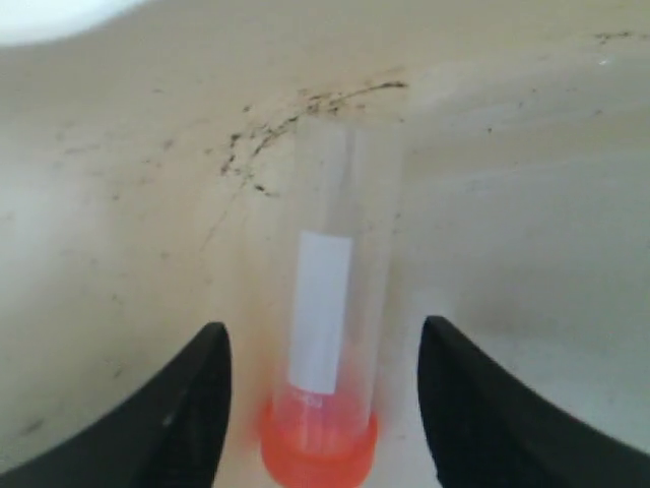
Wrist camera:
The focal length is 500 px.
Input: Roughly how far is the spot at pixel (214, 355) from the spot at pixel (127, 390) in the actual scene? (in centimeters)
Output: 2.6 cm
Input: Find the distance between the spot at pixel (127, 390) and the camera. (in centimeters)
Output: 11.5 cm
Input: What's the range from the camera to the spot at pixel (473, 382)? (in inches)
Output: 3.4 in
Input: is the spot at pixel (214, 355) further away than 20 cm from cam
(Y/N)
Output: N
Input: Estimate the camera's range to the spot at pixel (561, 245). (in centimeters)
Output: 12.2 cm
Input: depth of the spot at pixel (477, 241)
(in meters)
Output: 0.130 m
